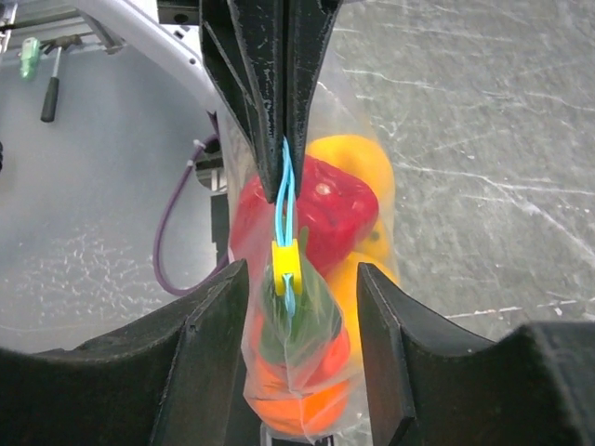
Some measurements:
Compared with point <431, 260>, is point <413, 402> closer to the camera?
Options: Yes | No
Yes
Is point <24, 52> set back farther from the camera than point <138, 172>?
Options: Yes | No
Yes
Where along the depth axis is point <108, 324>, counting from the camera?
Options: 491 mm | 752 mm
491 mm
